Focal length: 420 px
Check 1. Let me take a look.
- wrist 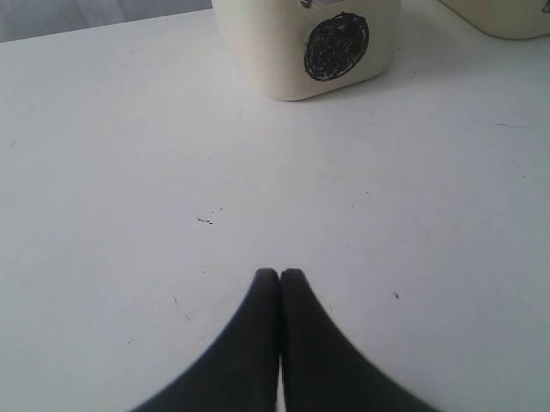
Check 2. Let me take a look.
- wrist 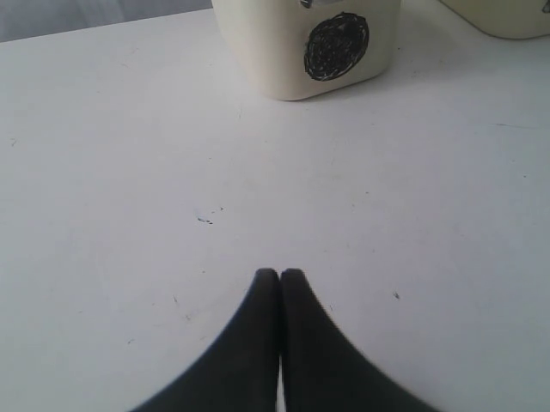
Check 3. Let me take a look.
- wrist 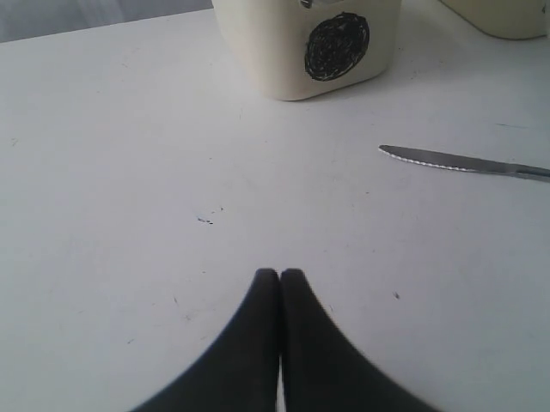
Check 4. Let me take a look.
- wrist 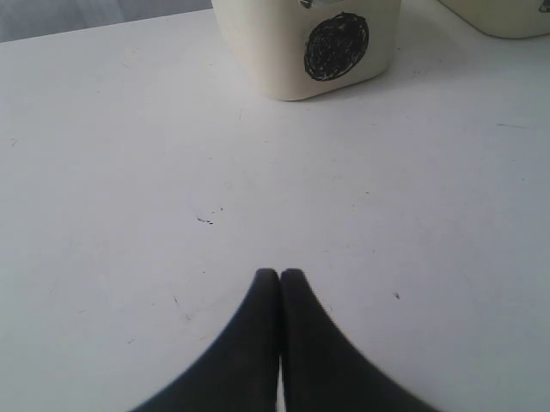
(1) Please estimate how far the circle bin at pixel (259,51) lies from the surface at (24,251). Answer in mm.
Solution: 248 mm.
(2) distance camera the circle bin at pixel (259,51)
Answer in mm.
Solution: 381 mm.
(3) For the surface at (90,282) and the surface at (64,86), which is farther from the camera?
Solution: The surface at (64,86).
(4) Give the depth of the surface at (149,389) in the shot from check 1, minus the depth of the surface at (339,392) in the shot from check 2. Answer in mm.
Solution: 159 mm.
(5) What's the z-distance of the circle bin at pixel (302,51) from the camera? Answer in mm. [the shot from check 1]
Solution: 373 mm.
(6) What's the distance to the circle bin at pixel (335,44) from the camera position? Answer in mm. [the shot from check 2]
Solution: 381 mm.
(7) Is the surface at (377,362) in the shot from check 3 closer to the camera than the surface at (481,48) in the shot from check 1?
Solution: Yes.
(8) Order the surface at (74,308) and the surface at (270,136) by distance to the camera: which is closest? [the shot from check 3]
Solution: The surface at (74,308).
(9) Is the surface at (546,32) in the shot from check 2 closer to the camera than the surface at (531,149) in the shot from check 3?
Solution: No.
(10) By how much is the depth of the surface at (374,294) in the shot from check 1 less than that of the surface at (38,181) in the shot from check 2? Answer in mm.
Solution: 121 mm.
